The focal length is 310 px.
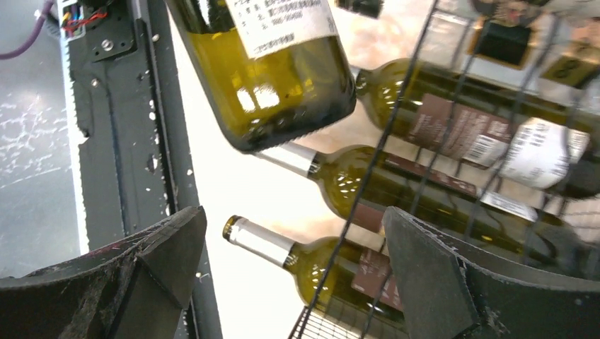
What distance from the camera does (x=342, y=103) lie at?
135 mm

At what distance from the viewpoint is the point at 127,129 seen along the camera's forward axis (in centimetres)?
40.0

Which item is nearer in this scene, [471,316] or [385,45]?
[471,316]

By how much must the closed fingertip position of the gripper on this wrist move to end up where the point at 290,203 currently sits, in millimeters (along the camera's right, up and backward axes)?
(-7, -17, -205)

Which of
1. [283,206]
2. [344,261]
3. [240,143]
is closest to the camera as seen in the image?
[240,143]

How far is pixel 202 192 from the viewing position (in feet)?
1.229

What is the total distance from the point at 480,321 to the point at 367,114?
25.0 cm

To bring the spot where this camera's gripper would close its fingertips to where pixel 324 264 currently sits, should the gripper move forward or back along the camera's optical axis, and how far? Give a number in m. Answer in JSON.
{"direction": "forward", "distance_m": 0.120}

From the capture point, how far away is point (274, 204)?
1.172ft

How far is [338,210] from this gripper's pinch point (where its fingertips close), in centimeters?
13.7

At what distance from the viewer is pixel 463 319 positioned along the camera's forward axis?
0.251 feet

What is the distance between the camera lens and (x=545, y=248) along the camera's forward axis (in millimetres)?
239

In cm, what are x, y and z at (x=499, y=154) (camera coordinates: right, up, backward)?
(16.5, 1.4, -25.2)

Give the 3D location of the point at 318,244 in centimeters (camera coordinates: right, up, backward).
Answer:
(1.6, -6.8, -28.4)

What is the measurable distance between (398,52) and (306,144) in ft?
0.496

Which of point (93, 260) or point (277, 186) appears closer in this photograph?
point (93, 260)

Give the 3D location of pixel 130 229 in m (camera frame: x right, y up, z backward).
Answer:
(-0.213, -0.073, -0.381)

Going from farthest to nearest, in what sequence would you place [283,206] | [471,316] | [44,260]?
1. [44,260]
2. [283,206]
3. [471,316]

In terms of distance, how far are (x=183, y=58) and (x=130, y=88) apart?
0.083 metres

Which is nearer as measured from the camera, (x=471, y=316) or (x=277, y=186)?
(x=471, y=316)

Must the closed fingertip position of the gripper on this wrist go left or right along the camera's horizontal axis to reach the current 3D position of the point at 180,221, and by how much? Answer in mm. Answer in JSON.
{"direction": "left", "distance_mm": 43}

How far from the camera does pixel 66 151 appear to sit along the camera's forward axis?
40.8 cm

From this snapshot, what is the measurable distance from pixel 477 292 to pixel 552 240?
0.765 feet

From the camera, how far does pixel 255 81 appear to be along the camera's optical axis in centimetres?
12.6

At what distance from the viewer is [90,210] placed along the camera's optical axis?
0.391 m

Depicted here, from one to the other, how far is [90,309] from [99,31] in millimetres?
480

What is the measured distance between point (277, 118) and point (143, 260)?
74mm
